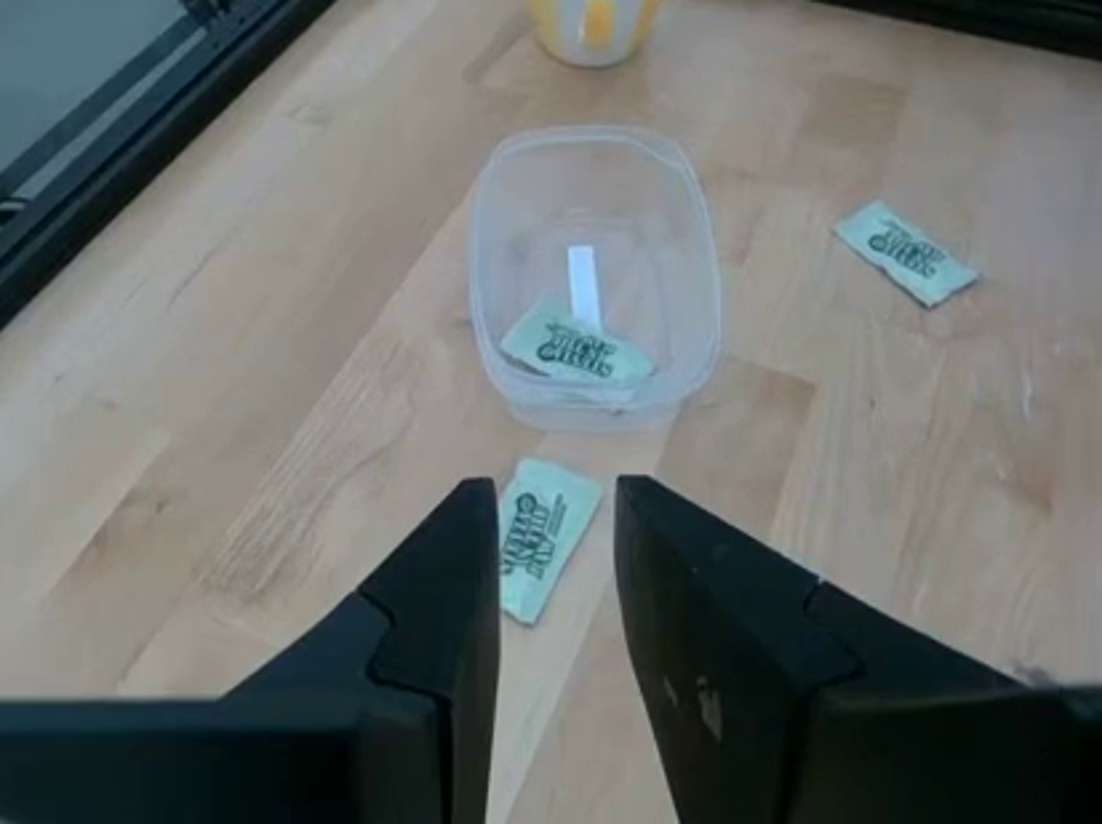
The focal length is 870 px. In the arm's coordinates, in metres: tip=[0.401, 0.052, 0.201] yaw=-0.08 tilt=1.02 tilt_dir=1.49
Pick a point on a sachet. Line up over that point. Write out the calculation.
Sachet: at (540, 542)
Spot straight below the gripper: (510, 819)
Error right in the image ≈ 0.014 m
Error up in the image ≈ 0.091 m
Image right, in the arm's axes = (cos(yaw), sin(yaw)) = (cos(-0.08), sin(-0.08)) = (0.997, -0.080)
Image up, in the arm's axes = (-sin(yaw), cos(yaw)) = (0.080, 0.997)
Move = error right · image right + error up · image up = 0.014 · (0.997, -0.080) + 0.091 · (0.080, 0.997) = (0.021, 0.090) m
New position = tip + move = (0.401, 0.052) + (0.021, 0.090) = (0.422, 0.142) m
Length of the move = √(0.021² + 0.090²) = 0.092 m
Lined up before moving (within 0.02 m)? 0.092 ≥ 0.02, so no
